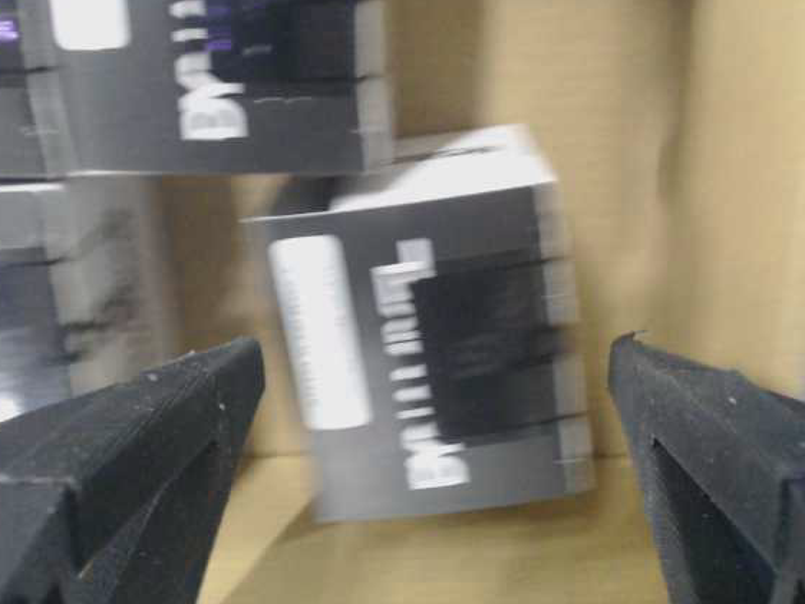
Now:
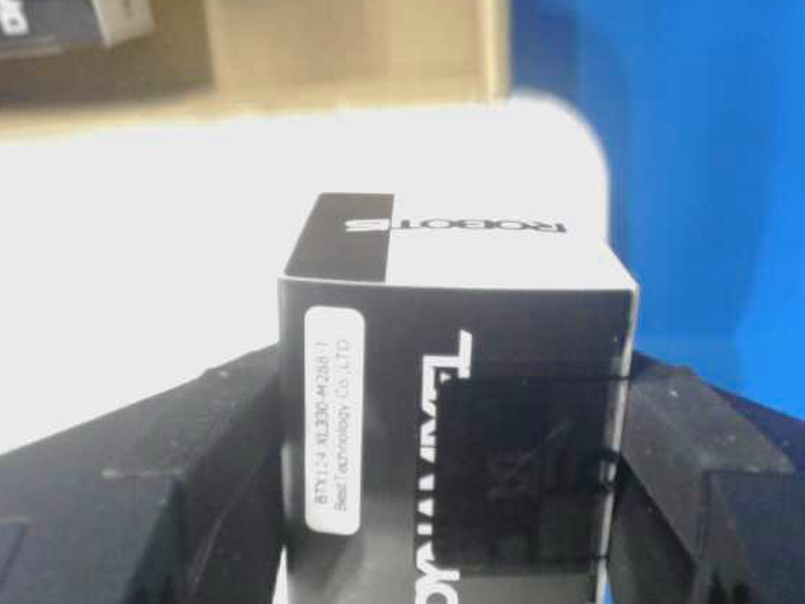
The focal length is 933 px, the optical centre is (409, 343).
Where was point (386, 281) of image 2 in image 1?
moved
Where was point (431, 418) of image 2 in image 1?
moved
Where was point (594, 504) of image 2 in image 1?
moved
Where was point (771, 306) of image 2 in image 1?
out of view
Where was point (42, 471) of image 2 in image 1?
on the gripper
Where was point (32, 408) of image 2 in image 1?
out of view
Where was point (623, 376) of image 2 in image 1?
on the gripper
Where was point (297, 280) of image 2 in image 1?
moved
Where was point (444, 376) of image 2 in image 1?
moved
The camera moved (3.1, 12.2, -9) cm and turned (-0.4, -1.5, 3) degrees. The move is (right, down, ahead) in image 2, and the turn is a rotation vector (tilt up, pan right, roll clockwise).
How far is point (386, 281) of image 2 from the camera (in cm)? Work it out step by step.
Same point in image 1: it moved, so can't triangulate
Depth ≈ 11.8 cm
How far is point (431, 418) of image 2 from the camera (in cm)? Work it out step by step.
Same point in image 1: it moved, so can't triangulate
Depth ≈ 12.4 cm
